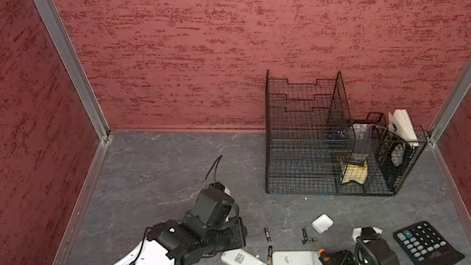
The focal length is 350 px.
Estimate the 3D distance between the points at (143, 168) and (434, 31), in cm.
96.7
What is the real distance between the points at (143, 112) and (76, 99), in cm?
21.2
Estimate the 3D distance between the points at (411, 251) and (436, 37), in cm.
60.9
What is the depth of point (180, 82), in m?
1.11
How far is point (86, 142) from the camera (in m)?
1.18
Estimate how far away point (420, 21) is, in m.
0.96
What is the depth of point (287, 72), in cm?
107.7
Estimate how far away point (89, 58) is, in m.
1.05
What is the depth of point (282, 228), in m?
0.99
